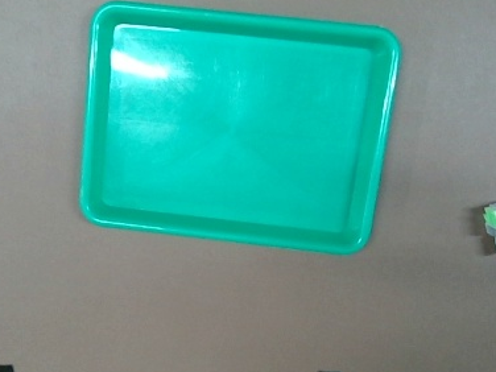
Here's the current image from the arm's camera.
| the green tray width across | 334 millimetres |
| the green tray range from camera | 591 millimetres |
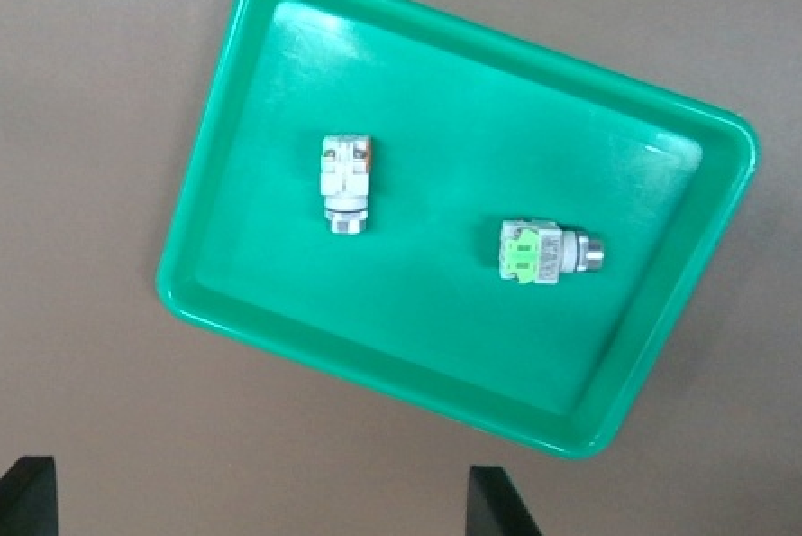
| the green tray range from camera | 459 millimetres |
